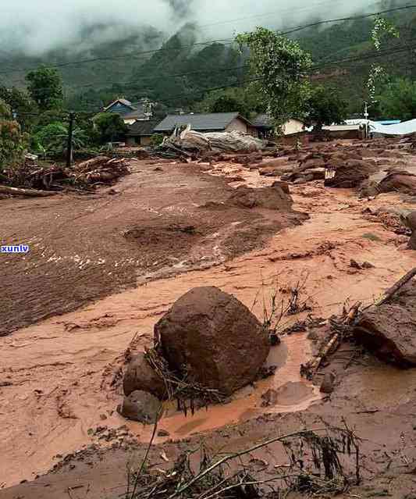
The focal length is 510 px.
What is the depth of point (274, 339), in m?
5.539
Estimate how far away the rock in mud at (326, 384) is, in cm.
459.0
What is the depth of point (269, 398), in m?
4.641
